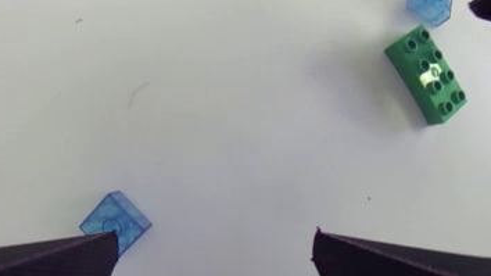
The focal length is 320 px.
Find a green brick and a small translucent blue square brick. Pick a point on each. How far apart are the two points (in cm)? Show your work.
Green brick: at (414, 54), depth ~ 16.7 cm
Small translucent blue square brick: at (114, 217), depth ~ 17.8 cm
Difference in the image plane ~ 21.5 cm
Depth difference = 17.8 - 16.7 = 1.1 cm
Distance = sqrt(difference in the image plane**2 + depth difference**2) = sqrt(21.5**2 + 1.1**2) = 21.5 cm
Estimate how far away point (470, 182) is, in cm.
18.0
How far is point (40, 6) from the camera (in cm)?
20.6
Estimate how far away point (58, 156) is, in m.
0.203
